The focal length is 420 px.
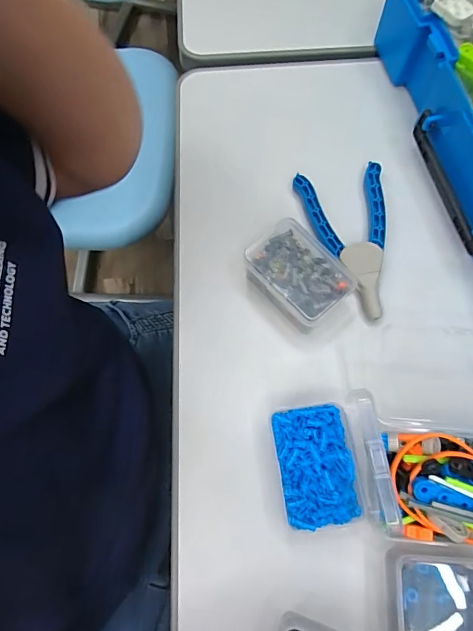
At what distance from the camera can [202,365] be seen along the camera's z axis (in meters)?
0.32

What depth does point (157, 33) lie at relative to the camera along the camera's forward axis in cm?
131.9

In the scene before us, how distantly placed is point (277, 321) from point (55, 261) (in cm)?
16.2

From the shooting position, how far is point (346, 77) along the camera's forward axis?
0.40 meters

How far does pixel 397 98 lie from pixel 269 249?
203 mm

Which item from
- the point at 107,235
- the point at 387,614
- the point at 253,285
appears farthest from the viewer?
the point at 107,235

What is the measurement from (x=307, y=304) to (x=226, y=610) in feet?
0.68

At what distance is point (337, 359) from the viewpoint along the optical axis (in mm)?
315

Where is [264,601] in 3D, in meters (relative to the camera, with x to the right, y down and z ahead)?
(0.018, 0.180, 0.267)

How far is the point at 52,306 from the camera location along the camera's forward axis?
270 millimetres

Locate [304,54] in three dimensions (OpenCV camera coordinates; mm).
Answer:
(64, -244, 396)

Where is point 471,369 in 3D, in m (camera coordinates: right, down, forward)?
(0.170, 0.039, 0.306)

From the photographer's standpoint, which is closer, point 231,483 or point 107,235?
point 231,483

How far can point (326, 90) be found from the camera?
403 millimetres

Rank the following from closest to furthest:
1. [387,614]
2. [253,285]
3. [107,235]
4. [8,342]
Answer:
1. [8,342]
2. [387,614]
3. [253,285]
4. [107,235]

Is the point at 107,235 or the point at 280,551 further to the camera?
the point at 107,235

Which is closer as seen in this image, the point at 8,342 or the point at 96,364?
the point at 8,342

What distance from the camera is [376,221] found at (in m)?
0.33

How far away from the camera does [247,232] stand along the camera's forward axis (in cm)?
35.6

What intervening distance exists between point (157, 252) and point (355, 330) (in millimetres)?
768

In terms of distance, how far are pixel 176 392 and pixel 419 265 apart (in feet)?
0.72

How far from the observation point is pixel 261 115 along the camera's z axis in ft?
1.43

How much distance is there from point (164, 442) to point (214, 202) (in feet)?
0.79
